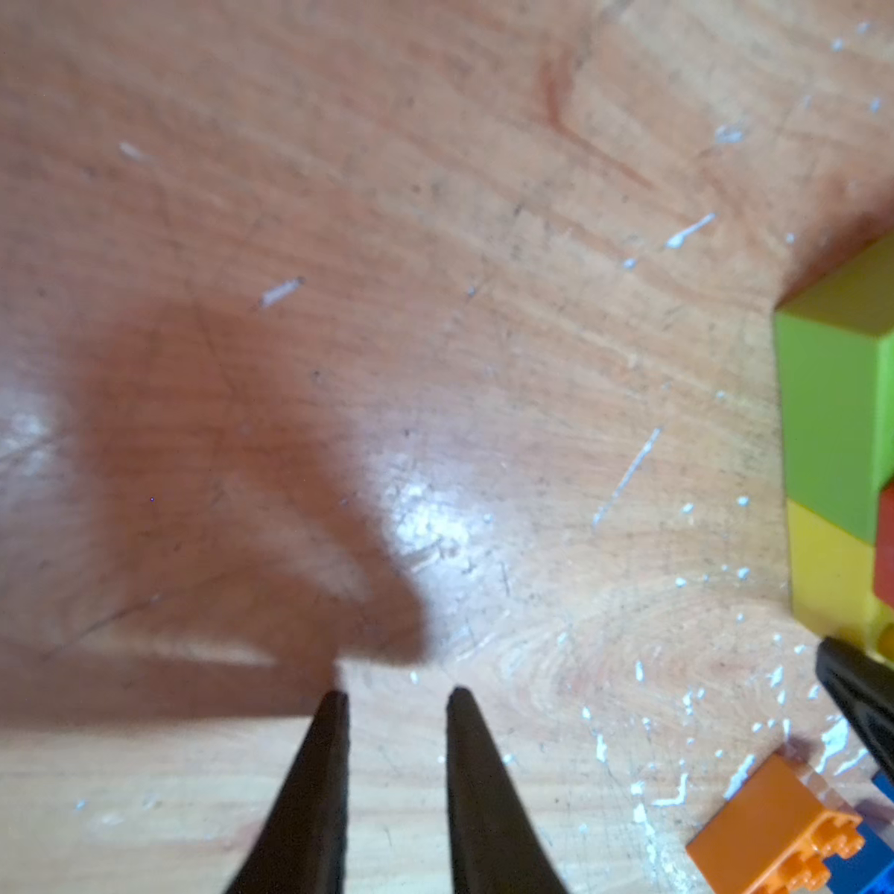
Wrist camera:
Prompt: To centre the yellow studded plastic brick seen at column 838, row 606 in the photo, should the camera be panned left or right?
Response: right

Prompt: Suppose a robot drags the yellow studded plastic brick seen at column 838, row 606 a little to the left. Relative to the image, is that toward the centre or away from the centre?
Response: toward the centre

